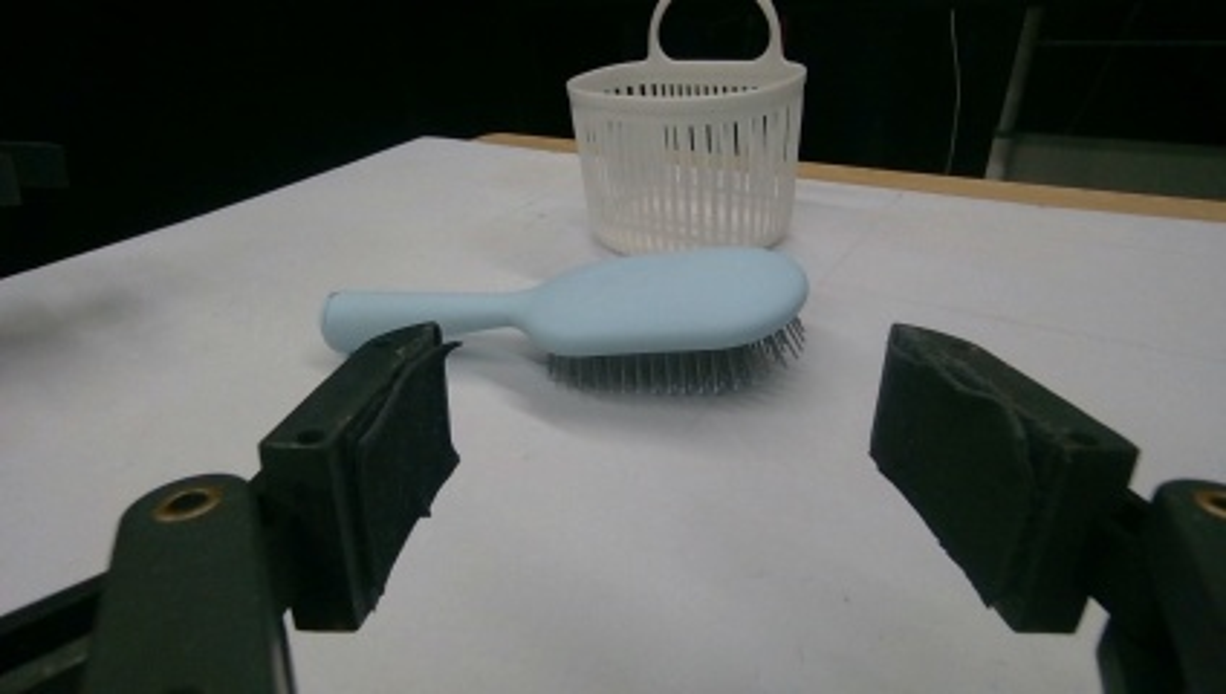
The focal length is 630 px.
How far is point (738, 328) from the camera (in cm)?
22.3
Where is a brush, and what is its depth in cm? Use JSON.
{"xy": [675, 325], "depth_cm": 22.9}
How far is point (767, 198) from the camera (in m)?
0.34
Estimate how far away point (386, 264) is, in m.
0.41
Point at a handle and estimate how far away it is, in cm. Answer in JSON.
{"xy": [362, 313], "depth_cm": 29.4}
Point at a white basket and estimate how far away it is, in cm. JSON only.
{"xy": [686, 122], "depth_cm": 30.4}
